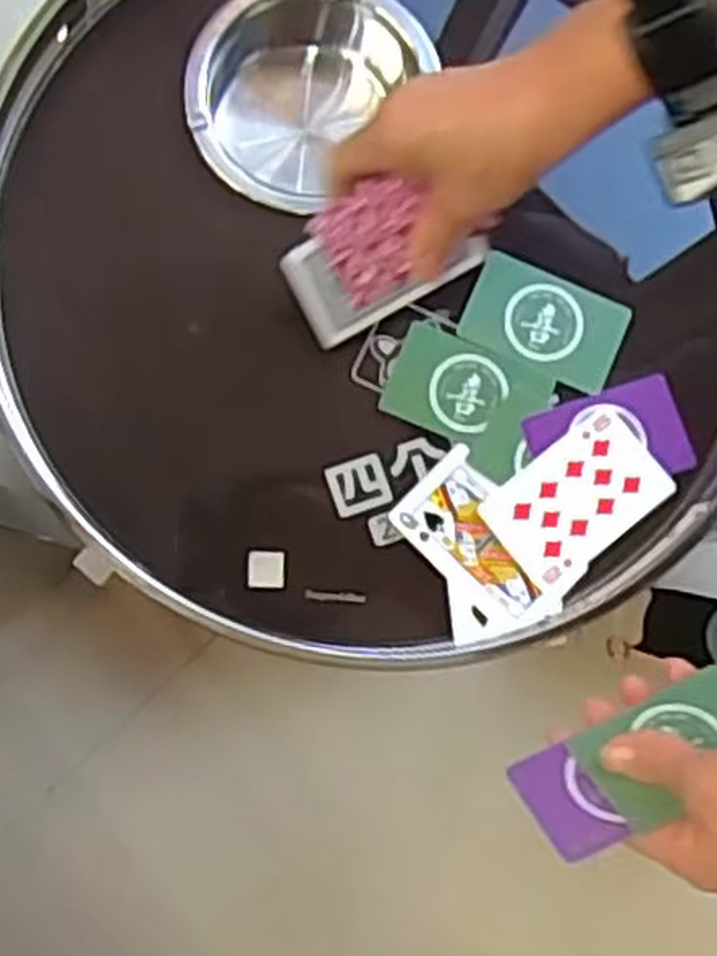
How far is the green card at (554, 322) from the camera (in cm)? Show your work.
Edge pixels: (470, 292), (617, 355)
Real span ~ 9.0 cm
Span in the image = sqrt((617 - 470)**2 + (355 - 292)**2) = 160 px
Focal length ~ 1060 px
Distance = focal length * real span / span in the image = 1060 * 9.0 / 160 = 59.6 cm
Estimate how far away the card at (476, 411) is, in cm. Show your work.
Edge pixels: (386, 375), (525, 449)
Real span ~ 8.7 cm
Span in the image = sqrt((525 - 386)**2 + (449 - 375)**2) = 157 px
Distance = focal length * real span / span in the image = 1060 * 8.7 / 157 = 58.7 cm
